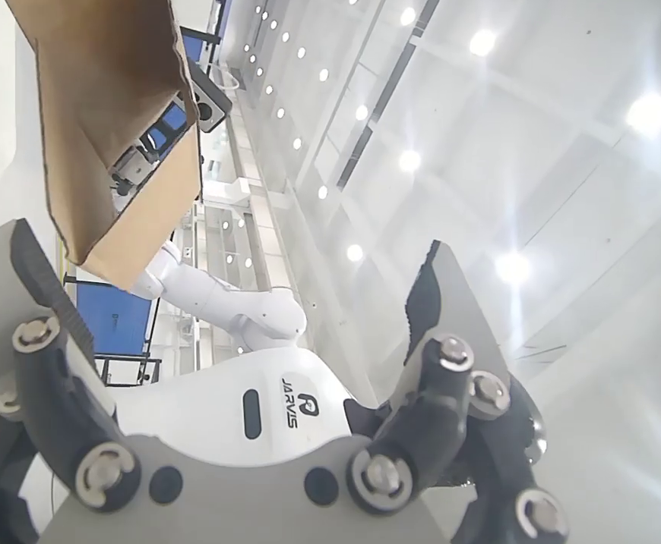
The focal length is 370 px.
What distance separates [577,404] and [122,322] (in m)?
4.859

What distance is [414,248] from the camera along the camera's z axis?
5.606 meters

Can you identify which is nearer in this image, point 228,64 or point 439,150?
point 439,150

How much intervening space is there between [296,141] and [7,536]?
8.091 m

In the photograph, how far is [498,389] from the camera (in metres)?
0.087

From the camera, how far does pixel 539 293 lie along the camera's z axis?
4437 mm

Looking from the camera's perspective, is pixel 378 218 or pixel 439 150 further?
pixel 378 218

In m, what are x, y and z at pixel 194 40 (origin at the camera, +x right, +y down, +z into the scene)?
(-1.033, -1.819, 2.517)

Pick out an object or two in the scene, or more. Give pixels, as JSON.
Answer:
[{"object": "carton", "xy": [103, 49]}]

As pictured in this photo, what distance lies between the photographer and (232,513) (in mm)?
57

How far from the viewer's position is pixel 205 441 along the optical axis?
1.573 feet

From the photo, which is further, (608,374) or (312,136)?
(312,136)

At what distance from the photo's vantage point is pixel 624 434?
4.089 m

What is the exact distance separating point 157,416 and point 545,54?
5.188 meters

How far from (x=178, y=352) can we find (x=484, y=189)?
4681 millimetres

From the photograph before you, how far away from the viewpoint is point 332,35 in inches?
271.62

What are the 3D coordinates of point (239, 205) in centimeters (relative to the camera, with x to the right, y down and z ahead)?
(-196.5, -143.9, 776.8)

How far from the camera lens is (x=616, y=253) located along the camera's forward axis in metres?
3.904
